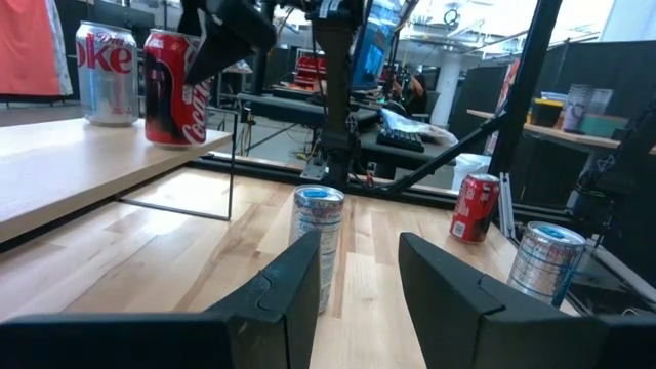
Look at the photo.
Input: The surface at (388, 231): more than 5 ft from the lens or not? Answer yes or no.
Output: No
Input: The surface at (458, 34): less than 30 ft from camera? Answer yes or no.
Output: Yes
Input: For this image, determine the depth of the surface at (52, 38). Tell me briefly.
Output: That's 7.6 ft.
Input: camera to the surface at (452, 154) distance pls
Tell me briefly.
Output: 2.4 ft.
